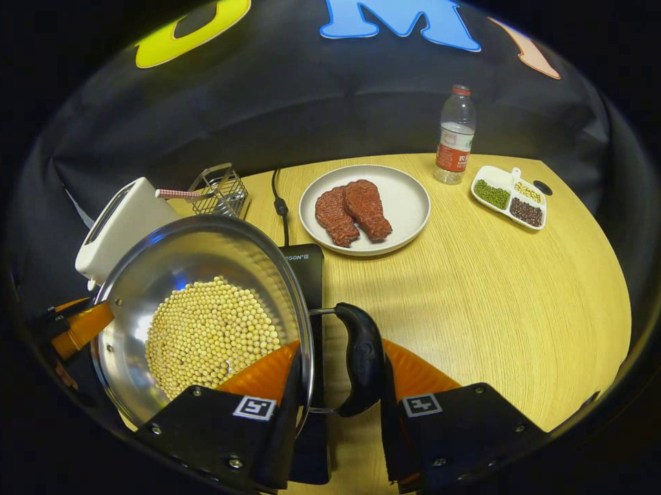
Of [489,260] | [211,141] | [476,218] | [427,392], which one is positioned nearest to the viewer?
[427,392]

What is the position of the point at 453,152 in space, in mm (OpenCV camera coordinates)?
(213, -189, 309)

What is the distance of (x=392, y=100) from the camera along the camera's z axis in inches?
13.34

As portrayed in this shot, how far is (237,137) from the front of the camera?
15.43 inches

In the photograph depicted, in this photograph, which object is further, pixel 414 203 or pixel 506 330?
pixel 414 203

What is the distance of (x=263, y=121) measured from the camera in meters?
0.370

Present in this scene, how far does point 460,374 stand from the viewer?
0.180 meters

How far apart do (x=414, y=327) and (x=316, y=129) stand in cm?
44.6

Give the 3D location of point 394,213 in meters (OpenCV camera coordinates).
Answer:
(0.103, -0.063, 0.341)

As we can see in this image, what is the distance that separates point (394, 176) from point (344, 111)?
0.613ft

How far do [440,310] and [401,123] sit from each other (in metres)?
0.421

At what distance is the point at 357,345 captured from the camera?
0.109 m

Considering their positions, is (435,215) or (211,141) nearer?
(435,215)

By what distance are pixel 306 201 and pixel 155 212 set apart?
0.871 feet

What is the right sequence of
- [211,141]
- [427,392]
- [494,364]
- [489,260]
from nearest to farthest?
[427,392], [494,364], [489,260], [211,141]

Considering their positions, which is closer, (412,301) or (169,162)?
(412,301)

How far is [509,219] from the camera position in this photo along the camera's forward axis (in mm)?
294

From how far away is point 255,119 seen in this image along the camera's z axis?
363 millimetres

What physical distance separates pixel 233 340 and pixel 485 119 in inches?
25.26

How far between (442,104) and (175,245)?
55.0 cm

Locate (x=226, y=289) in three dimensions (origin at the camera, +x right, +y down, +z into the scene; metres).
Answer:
(-0.109, 0.050, 0.209)

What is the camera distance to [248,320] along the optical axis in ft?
0.604

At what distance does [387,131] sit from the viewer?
1.349ft
